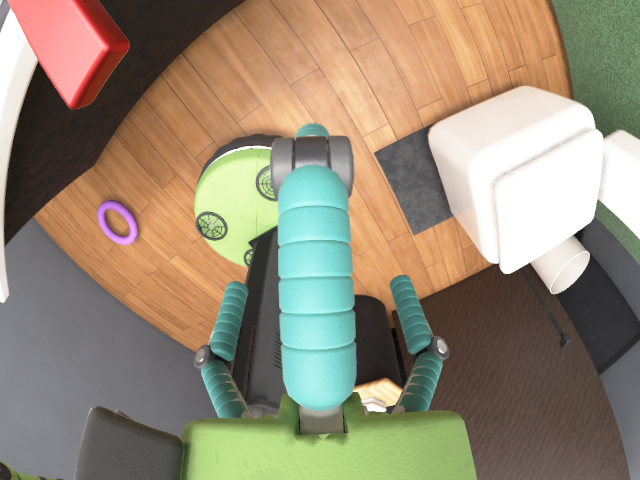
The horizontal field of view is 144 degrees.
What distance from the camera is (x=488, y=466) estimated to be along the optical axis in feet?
2.239

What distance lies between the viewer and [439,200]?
1139 mm

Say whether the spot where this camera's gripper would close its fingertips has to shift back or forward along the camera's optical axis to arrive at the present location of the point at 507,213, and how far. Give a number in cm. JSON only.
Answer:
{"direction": "forward", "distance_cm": 44.8}

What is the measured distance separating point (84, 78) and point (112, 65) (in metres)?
0.012

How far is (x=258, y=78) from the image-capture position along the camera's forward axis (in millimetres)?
802

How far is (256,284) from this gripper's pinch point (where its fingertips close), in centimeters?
66.8

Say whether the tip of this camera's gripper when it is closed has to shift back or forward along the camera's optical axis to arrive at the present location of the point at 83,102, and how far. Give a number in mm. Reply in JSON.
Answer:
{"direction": "back", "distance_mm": 73}

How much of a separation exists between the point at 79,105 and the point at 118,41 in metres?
0.031

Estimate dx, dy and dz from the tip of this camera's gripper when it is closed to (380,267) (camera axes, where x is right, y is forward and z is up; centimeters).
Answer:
(35.2, 130.3, -15.5)

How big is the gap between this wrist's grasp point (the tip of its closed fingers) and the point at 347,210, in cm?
8.6

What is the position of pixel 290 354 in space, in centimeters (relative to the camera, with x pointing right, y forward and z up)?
(-0.5, 3.9, -1.9)

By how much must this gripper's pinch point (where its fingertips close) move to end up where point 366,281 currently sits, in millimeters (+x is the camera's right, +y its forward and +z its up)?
(283, 1374, -247)

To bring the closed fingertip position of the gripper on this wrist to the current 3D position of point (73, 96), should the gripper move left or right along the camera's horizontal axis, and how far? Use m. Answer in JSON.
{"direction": "left", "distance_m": 0.094}

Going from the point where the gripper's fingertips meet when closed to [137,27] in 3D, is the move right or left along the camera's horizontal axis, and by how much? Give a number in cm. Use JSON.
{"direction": "left", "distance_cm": 43.5}

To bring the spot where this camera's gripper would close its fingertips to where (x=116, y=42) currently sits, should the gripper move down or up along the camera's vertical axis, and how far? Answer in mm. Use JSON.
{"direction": "up", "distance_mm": 74}

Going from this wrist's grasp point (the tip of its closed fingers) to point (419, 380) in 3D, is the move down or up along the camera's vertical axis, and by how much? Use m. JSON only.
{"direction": "down", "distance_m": 0.056}

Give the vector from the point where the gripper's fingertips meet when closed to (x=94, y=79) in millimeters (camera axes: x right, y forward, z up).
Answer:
(-83, -78, 65)

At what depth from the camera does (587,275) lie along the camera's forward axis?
3.677 ft

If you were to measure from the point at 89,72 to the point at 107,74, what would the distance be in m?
0.010

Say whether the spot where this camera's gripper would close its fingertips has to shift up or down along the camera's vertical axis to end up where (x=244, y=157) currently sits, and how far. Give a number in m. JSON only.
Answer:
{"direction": "up", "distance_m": 0.278}
